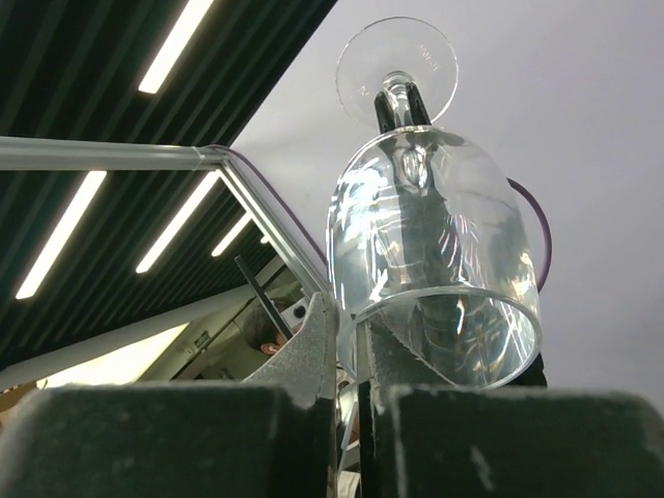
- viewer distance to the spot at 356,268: 5.5 inches
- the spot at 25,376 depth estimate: 138.0 inches
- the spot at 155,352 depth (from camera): 183.0 inches
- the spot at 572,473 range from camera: 1.2 inches
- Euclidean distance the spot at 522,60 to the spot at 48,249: 112.8 inches
